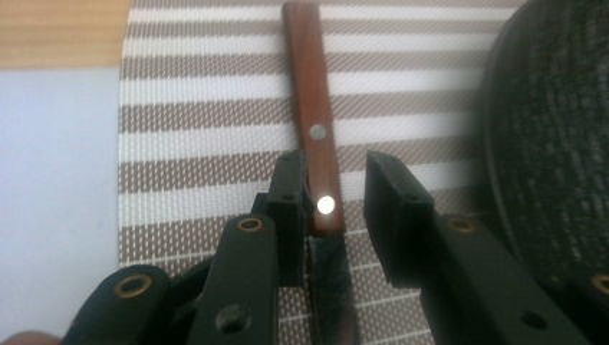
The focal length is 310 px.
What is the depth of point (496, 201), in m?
0.105
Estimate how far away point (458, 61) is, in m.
0.151
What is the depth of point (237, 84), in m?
0.128
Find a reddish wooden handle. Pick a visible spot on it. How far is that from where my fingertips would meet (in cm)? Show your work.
Where the fingertips would meet: at (331, 193), depth ≈ 11.4 cm
Reddish wooden handle: at (303, 84), depth ≈ 11.0 cm
Forward = object depth - fingertip depth = 11.0 - 11.4 = -0.4 cm
Right of the fingertips ≈ -1.0 cm
Down from the fingertips ≈ -3.9 cm
Total distance = sqrt(forward^2 + right^2 + down^2) = sqrt((-0.4)^2 + (-1.0)^2 + (-3.9)^2) = 4.0 cm
